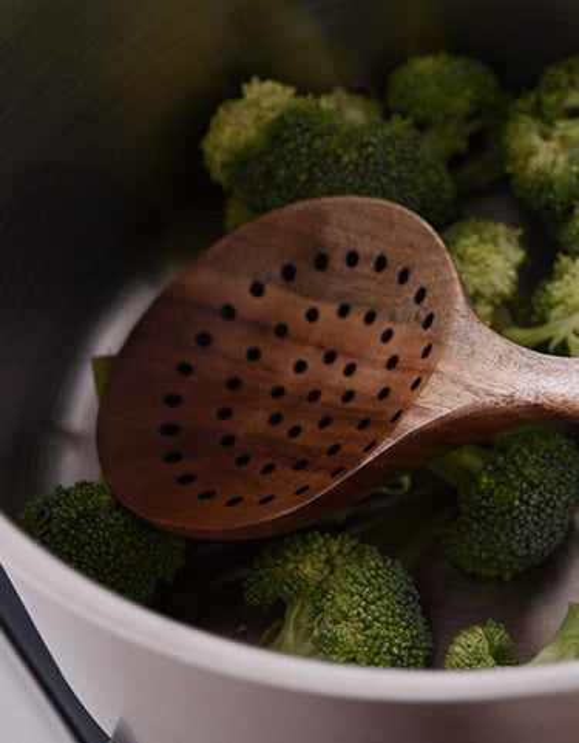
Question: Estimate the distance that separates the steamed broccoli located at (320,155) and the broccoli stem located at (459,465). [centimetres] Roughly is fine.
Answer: Looks like 8cm.

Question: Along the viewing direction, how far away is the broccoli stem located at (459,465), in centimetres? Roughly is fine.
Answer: That's 35cm.

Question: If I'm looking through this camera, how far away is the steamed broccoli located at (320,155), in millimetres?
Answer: Its depth is about 358mm.

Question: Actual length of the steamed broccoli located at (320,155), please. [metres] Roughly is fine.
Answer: 0.06m end to end.

